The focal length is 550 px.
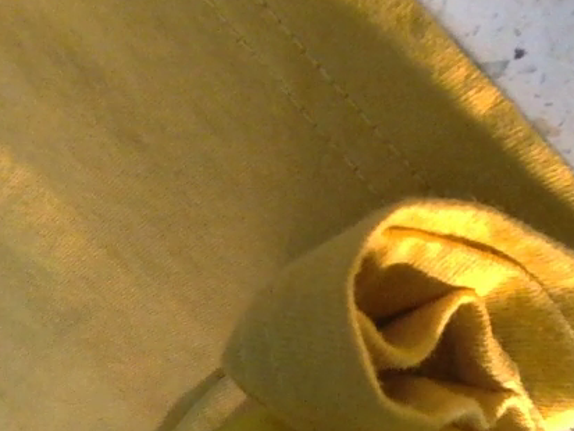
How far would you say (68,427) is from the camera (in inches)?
5.96

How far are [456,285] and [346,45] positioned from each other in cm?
3.6

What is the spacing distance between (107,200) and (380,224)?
0.061 meters

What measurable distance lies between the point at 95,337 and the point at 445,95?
98 mm

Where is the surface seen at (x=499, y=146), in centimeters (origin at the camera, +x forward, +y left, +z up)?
(6.8, -2.8, 0.9)

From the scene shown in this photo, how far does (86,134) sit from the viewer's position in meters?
0.103

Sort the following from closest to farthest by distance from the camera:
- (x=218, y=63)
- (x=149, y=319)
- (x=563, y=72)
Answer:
(x=563, y=72) → (x=218, y=63) → (x=149, y=319)

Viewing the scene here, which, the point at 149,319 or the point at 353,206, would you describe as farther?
the point at 149,319

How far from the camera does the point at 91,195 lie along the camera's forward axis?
0.109m

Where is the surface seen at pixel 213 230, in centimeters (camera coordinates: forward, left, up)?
(9.8, 1.3, -0.3)

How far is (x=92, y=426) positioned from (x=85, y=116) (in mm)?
86

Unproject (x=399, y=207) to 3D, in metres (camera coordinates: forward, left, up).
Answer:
(0.067, -0.014, 0.001)

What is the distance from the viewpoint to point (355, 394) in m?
0.063

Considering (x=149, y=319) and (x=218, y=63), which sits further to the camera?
(x=149, y=319)

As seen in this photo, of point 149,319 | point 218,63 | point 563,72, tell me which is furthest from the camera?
point 149,319

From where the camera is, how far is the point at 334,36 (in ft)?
0.241

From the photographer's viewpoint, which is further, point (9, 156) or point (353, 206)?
point (9, 156)

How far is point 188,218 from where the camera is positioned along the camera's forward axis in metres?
0.100

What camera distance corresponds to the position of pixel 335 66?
0.075m

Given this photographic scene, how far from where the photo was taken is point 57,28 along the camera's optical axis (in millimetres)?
96

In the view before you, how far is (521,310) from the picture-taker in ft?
0.235
